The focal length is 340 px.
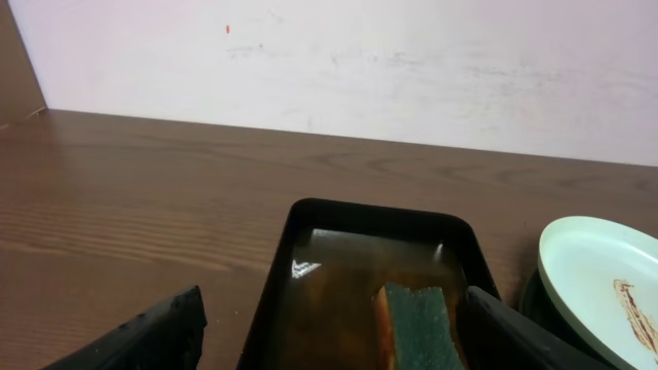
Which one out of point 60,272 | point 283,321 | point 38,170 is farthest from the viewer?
point 38,170

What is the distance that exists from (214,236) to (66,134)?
38.3 cm

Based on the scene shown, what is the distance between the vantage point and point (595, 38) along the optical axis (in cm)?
50.9

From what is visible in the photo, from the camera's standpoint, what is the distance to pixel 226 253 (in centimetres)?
33.6

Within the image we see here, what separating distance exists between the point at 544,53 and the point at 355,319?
0.513m

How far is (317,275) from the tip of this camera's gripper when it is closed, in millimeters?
225

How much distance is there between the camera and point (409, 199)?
17.68 inches

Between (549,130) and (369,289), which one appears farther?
(549,130)

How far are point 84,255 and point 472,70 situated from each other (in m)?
0.576

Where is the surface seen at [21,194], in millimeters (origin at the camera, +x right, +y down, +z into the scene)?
(-367, 10, 390)

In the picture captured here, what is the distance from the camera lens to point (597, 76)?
538mm

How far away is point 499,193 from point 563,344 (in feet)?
1.521

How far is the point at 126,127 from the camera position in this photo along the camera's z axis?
0.575 m

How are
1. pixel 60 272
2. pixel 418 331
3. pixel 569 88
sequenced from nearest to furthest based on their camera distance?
pixel 418 331 < pixel 60 272 < pixel 569 88

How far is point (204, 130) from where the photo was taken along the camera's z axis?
0.592 meters

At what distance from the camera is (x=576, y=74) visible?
0.537 m

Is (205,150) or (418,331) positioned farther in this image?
(205,150)

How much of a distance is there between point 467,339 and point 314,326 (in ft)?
0.650

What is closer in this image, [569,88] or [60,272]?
[60,272]

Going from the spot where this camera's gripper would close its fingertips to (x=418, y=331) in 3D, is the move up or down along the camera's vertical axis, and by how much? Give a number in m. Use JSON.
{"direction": "down", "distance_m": 0.072}

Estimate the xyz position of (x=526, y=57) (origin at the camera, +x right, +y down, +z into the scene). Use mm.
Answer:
(310, -205, 526)

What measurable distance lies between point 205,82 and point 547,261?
1.827 ft

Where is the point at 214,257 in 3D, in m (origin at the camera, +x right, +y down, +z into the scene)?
(-0.116, 0.070, 0.328)

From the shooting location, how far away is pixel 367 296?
0.984 ft

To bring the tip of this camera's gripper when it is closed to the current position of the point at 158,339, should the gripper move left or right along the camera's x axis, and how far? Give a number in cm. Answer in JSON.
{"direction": "left", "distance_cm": 3.8}

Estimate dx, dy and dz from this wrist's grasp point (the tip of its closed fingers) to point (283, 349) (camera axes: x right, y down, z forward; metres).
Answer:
(-0.036, 0.089, 0.154)

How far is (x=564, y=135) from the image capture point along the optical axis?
59.1 cm
